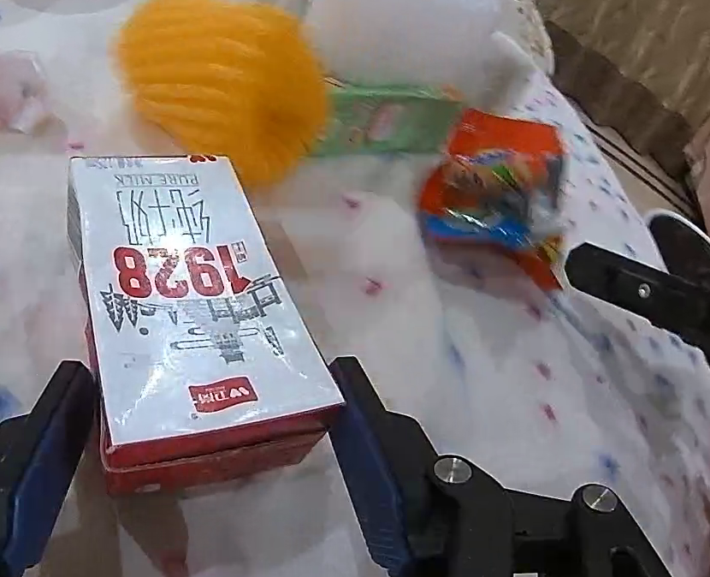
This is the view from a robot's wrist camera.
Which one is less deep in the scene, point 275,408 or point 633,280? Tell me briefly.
Between point 275,408 and point 633,280, the one more in the foreground is point 275,408.
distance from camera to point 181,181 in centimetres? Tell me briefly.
From where the picture was taken, point 181,181 is about 12.2 centimeters away.
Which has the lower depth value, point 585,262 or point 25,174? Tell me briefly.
Between point 585,262 and point 25,174, the one that comes first in depth is point 25,174.
